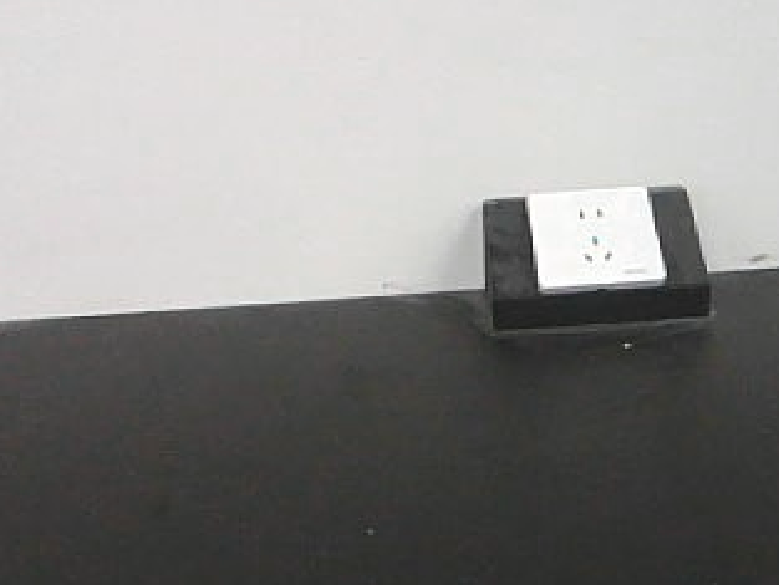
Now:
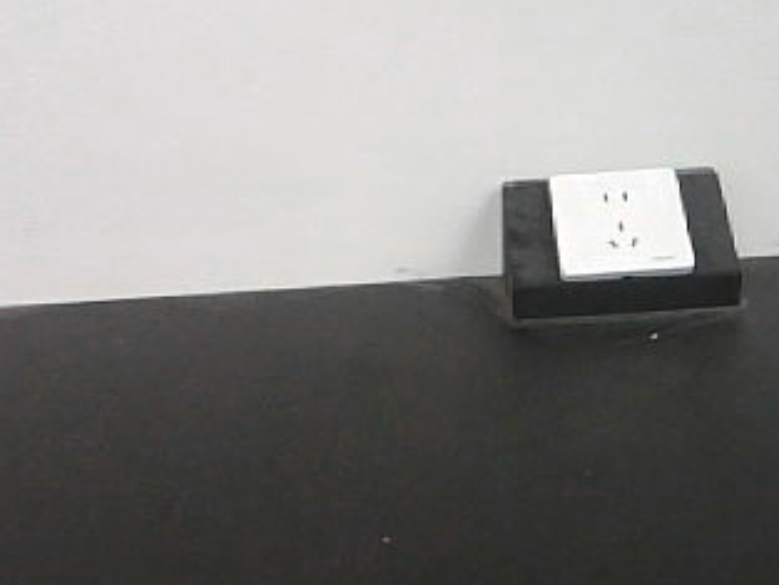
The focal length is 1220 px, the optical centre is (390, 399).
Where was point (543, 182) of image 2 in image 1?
[522, 200]
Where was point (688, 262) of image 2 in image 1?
[659, 275]
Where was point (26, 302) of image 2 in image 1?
[25, 316]
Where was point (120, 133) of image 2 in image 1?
[117, 153]
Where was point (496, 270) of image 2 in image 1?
[477, 283]
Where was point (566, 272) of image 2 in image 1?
[543, 285]
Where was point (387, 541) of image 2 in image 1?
[371, 538]
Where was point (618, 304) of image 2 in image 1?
[595, 316]
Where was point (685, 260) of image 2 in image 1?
[657, 273]
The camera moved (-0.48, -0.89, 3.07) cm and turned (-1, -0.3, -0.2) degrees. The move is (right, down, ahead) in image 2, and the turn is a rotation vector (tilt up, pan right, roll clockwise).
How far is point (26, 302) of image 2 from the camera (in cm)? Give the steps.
Same point in image 1: (25, 316)
Lens distortion: small
With the camera's turn undone = (25, 316) rotated by (1, 0.3, 0.2) degrees = (32, 293)
Disparity in y = 293 - 302 = -9 px, too small to triangulate
Depth ≈ 87.7 cm
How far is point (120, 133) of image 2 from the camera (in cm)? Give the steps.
Same point in image 1: (117, 153)
Lens distortion: small
With the camera's turn undone = (117, 153) rotated by (1, 0.3, 0.2) degrees = (124, 130)
Disparity in x = 124 - 120 = 4 px, too small to triangulate
Depth ≈ 82.7 cm
